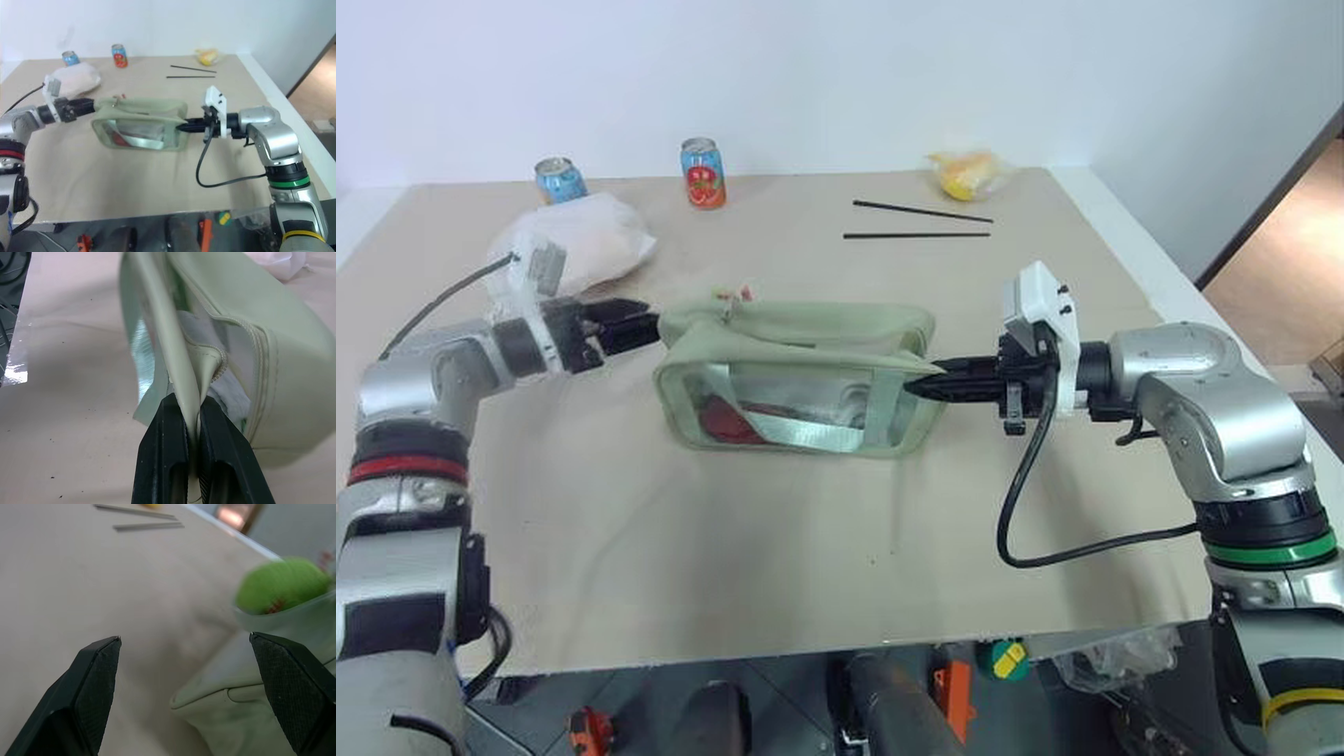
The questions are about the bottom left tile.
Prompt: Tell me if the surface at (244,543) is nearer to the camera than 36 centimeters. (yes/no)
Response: No

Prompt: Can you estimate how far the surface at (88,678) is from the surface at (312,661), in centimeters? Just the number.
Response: 7.3

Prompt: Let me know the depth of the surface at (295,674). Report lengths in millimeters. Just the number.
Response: 68

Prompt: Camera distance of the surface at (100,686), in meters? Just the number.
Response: 0.073

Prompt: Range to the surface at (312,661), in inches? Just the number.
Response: 2.7

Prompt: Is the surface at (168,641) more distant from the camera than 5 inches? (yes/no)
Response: Yes

